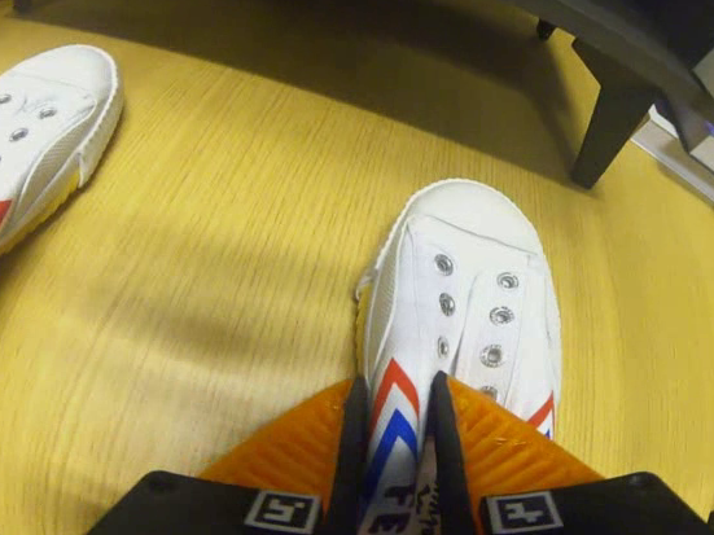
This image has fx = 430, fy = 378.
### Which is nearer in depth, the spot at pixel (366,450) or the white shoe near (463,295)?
the spot at pixel (366,450)

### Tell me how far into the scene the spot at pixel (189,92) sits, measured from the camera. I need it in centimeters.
18.1 cm

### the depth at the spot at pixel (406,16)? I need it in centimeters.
27.9 cm

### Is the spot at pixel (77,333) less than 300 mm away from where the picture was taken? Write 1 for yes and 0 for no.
1

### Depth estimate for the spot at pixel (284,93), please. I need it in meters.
0.201 m

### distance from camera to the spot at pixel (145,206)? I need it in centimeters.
15.1 cm

